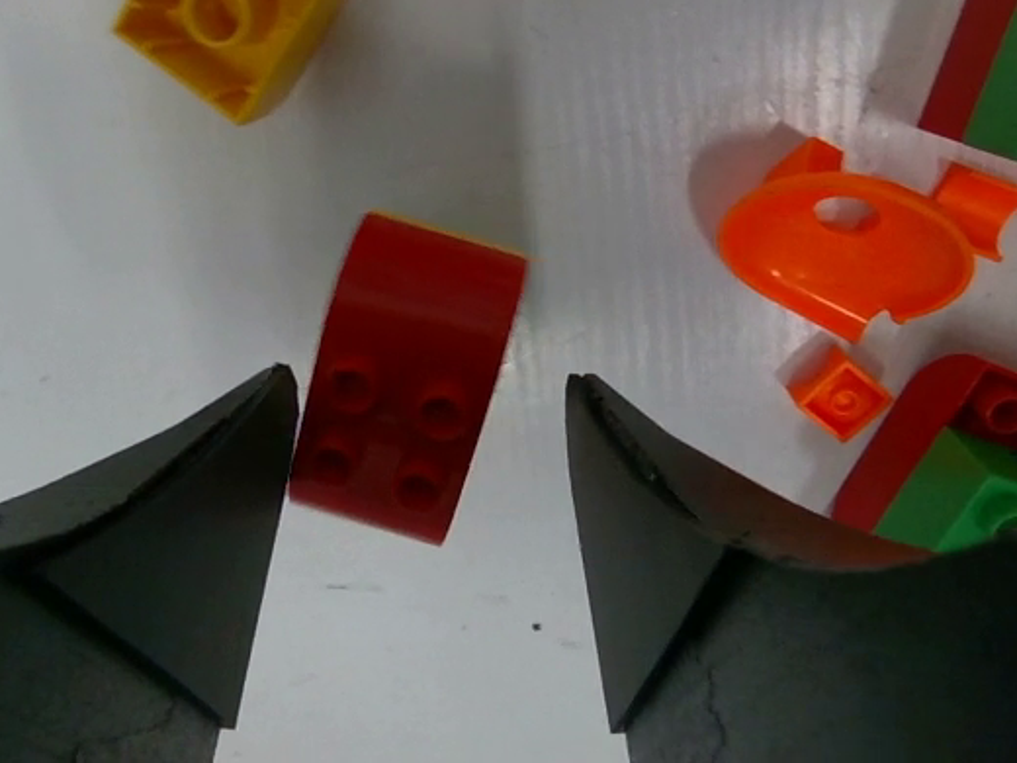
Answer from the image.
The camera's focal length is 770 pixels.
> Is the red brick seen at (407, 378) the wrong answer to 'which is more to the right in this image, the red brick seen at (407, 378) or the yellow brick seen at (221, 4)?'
no
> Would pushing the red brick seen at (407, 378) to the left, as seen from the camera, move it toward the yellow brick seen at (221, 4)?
yes
